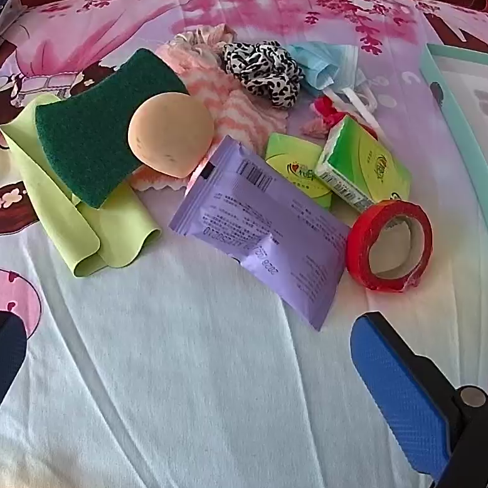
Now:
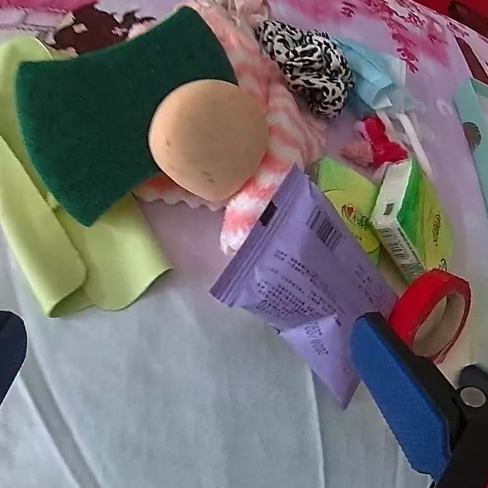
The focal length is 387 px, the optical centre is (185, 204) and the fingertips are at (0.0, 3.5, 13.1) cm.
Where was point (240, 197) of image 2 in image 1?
[197, 169]
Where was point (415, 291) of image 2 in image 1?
[363, 219]
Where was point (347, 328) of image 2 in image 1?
[288, 248]
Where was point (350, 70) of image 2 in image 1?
[295, 64]
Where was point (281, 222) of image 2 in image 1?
[219, 175]
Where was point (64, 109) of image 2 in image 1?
[70, 132]
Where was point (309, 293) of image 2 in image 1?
[242, 219]
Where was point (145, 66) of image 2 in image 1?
[120, 95]
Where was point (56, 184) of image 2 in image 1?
[72, 183]
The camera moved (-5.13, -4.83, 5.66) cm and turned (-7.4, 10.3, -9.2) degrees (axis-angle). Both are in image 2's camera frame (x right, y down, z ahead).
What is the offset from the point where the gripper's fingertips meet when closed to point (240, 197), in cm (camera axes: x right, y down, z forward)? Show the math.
Match in image 1: (197, 169)
Lens distortion: small
With the camera's turn undone = (197, 169) rotated by (7.4, -10.3, 9.2) degrees = (136, 114)
Shift in x = 136 − 240 = -104 px
Pixels from centre = 136 − 185 = -49 px
Depth = (focal length × move right − pixels from centre × move ahead) ÷ shift = (387 × (-5.13) − (-49) × 5.66) ÷ (-104) = (-1985.31 − (-277.34)) ÷ (-104) = -1707.97 ÷ (-104) = 16.4 cm
Right of the camera = (x − centre x) × depth ÷ focal length = (240 − 185) × 16.4 ÷ 387 = 2.3 cm
Down from the camera = (y − centre y) × depth ÷ focal length = (197 − 204) × 16.4 ÷ 387 = -0.3 cm
From the fingertips = (right, down, depth) − fingertips = (2.3, -0.3, 16.4) − (0.0, 3.5, 13.1) = (2.3, -3.8, 3.3) cm
Between the fingers? no
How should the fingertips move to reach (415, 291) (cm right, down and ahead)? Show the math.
Match in image 1: (363, 219)
Lens distortion: too large to triangulate
Depth ≈ 16.3 cm
Right of the camera ≈ 11.3 cm
Down from the camera ≈ 4.3 cm
From the fingertips = (right, down, depth) − fingertips = (11.3, 4.3, 16.3) − (0.0, 3.5, 13.1) = (11.3, 0.8, 3.2) cm
Between the fingers? no
